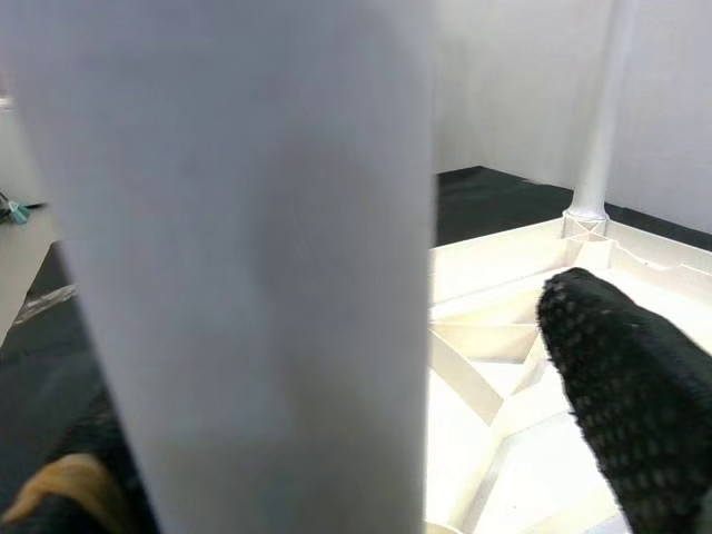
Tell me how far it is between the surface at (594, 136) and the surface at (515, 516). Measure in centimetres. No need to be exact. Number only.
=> 43
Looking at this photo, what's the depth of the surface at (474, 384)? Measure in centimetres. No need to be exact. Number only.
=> 33
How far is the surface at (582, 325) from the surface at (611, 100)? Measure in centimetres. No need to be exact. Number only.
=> 51
